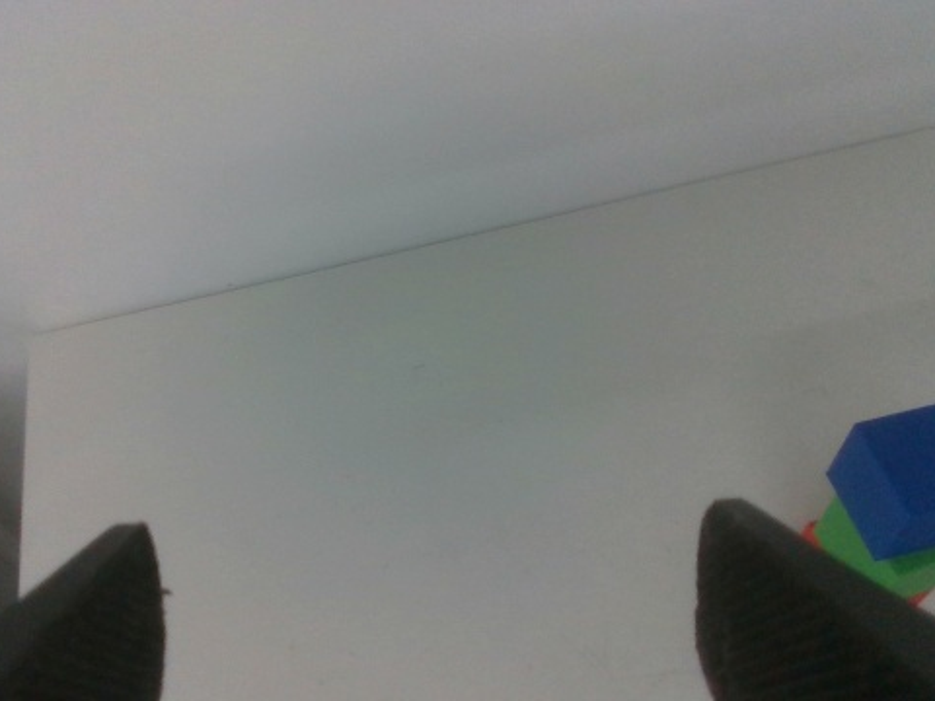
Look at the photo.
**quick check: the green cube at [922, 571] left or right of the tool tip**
right

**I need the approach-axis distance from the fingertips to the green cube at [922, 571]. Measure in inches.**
about 9.6 in

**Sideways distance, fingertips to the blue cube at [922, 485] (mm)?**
right: 216 mm

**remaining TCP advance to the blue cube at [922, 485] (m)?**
about 0.229 m

